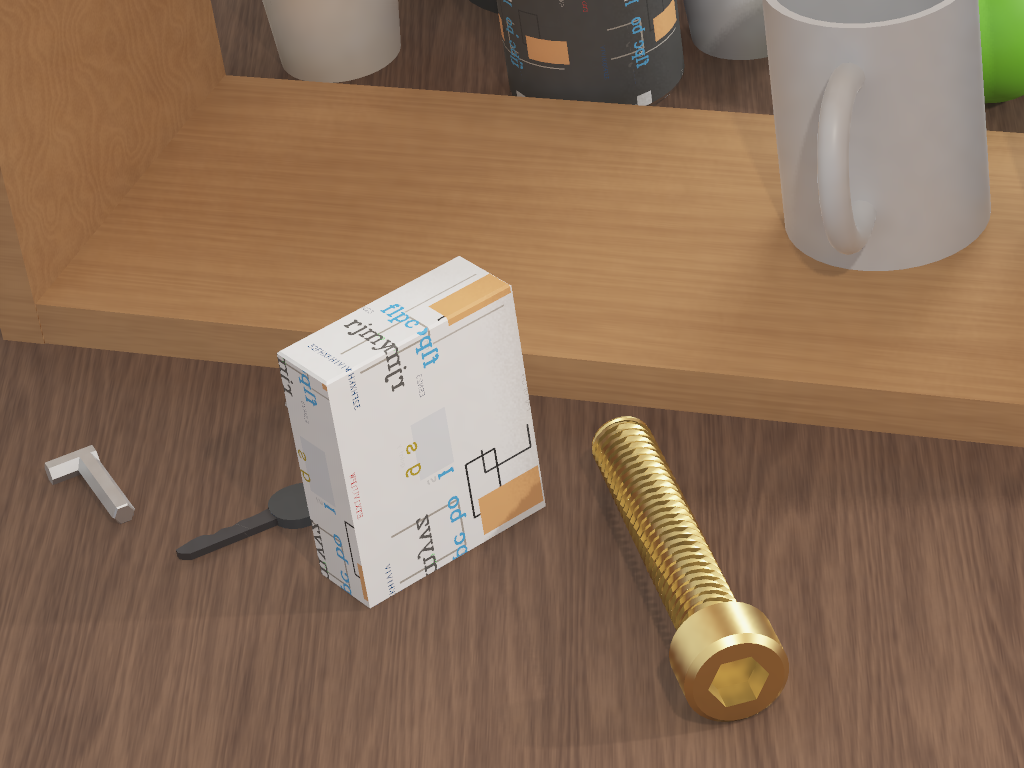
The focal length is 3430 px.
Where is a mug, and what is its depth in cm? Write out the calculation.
Location: (879, 128)
Edges: (776, 138), (985, 125)
Apparent size = sqrt((985 - 776)^2 + (138 - 125)^2) = 209 px
Actual size: about 6.8 cm
Depth = focal length * actual size / apparent size = 3430 * 6.8 / 209 = 111.6 cm
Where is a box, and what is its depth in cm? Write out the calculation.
Location: (413, 429)
Edges: (388, 293), (443, 564)
Apparent size = sqrt((443 - 388)^2 + (564 - 293)^2) = 277 px
Actual size: about 8.8 cm
Depth = focal length * actual size / apparent size = 3430 * 8.8 / 277 = 109.0 cm
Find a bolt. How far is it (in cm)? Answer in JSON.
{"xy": [690, 583], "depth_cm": 99.2}
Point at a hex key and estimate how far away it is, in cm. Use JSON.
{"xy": [94, 478], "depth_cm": 110.7}
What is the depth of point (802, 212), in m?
1.134
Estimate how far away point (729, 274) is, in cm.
114.0
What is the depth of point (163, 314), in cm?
116.6
